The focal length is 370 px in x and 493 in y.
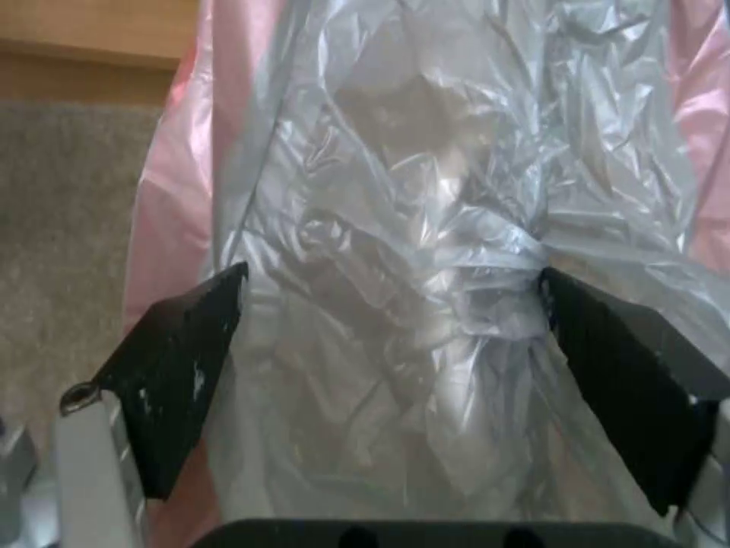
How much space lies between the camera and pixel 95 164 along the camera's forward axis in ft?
1.203

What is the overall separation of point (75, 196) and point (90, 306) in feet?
0.282

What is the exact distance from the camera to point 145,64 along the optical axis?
0.356 m

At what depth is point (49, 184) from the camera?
0.348m

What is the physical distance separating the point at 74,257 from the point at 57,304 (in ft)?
0.113

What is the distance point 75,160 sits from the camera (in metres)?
0.362

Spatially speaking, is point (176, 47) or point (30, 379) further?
point (176, 47)

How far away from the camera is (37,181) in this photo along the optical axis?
0.346 meters

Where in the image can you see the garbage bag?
(411, 227)

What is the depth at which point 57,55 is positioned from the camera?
13.24 inches

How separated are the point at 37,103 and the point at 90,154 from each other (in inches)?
2.56

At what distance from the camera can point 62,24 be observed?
337 millimetres

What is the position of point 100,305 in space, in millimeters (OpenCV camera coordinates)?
(-239, 23, 333)

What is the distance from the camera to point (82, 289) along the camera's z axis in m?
0.332

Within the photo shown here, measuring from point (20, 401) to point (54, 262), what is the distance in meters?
0.092

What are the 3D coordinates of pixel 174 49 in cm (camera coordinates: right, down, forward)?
(-18.5, -16.2, 35.9)
